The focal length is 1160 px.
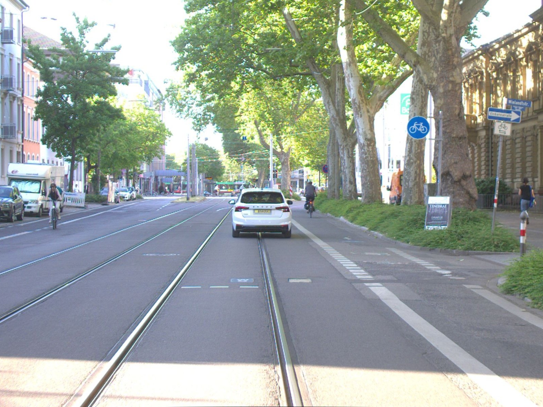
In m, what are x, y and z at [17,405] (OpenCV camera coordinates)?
(-1.74, 1.37, 7.96)

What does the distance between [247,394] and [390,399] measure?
3.38 feet

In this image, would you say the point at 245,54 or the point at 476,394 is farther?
the point at 245,54

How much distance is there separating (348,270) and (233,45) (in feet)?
167

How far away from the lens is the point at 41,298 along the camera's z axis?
15.3 meters

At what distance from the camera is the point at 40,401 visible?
8.18 m

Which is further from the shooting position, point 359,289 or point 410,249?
point 410,249

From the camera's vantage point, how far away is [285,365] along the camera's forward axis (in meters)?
9.82

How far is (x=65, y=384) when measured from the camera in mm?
8869

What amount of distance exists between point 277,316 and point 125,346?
8.92ft

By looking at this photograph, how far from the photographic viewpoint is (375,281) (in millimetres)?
18205

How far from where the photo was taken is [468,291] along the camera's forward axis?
1709cm

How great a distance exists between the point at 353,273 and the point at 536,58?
49492 millimetres

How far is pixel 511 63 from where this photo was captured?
7186 centimetres

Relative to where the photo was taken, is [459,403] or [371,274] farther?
[371,274]

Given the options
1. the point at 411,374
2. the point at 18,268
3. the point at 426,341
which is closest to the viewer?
the point at 411,374

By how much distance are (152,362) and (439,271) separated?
11262 mm

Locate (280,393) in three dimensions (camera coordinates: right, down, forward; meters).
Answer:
(0.06, 1.37, 8.44)

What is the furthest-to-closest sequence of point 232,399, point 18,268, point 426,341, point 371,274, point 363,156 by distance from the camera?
1. point 363,156
2. point 18,268
3. point 371,274
4. point 426,341
5. point 232,399

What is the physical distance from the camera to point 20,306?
14.3m

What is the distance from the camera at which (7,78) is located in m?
78.7

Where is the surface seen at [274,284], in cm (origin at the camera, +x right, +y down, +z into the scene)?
(5, 122, 1778)

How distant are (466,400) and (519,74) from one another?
211 ft
